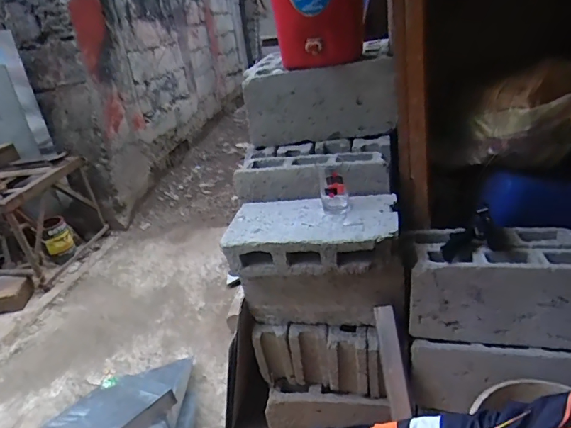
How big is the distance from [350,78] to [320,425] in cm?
92.8

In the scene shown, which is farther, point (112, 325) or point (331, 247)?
point (112, 325)

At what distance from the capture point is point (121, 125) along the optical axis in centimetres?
269.2

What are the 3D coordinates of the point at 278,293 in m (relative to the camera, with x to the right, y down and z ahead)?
(-0.018, 0.203, 1.101)

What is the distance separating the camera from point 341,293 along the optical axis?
1.082 m

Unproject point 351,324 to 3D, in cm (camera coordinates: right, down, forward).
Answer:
(17.0, 28.5, 111.8)

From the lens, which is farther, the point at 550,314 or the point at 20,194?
the point at 20,194

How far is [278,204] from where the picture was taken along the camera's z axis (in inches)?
43.78

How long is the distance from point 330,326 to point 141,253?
5.510 ft

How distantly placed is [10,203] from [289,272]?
1.656 m

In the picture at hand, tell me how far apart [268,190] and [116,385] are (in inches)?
34.10

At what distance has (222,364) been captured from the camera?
159.4 centimetres

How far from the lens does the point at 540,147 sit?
1009 mm

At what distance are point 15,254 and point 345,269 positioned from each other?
226.0cm

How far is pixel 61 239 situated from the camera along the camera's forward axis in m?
2.329

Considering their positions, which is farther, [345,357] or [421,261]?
[345,357]

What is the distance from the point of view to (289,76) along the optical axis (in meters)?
1.122

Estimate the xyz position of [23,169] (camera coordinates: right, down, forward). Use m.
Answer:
(-1.456, -0.246, 2.340)

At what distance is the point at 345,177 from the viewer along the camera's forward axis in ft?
3.442

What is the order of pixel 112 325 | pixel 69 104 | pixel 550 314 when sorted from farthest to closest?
pixel 69 104 → pixel 112 325 → pixel 550 314

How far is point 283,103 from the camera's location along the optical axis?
115.6cm

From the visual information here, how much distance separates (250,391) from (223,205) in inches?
72.52

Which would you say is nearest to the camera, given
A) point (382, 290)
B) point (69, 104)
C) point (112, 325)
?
point (382, 290)
